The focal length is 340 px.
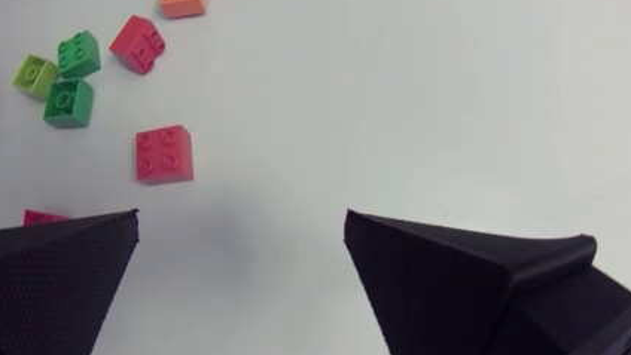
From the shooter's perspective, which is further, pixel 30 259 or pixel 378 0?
pixel 378 0

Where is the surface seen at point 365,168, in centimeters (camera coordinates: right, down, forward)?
(3.1, -0.5, 21.1)

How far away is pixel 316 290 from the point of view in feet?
0.640

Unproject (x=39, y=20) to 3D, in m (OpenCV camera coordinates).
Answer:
(-0.271, -0.154, 0.226)

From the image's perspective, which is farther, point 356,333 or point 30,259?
point 356,333

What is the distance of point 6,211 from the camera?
0.621ft

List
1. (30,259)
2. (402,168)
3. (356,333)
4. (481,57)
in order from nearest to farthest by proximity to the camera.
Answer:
(30,259) → (356,333) → (402,168) → (481,57)

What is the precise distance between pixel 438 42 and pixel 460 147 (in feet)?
0.272

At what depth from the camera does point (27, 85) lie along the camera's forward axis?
0.199 meters

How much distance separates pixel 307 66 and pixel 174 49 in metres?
0.100

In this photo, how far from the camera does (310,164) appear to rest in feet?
0.689

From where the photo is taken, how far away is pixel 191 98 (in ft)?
0.706

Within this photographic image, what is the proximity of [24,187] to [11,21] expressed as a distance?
0.209 metres

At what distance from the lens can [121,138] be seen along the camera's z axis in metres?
0.207

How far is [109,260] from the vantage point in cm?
7.7

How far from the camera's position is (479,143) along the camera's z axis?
0.219 metres

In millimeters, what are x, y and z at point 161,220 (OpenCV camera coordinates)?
(-96, 30, 198)

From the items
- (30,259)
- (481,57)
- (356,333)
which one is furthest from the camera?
(481,57)

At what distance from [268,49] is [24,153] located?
8.57 inches

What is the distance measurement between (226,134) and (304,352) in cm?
14.7

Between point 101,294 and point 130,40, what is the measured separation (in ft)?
0.604

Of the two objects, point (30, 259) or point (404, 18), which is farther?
point (404, 18)

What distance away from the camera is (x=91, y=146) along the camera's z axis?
205mm
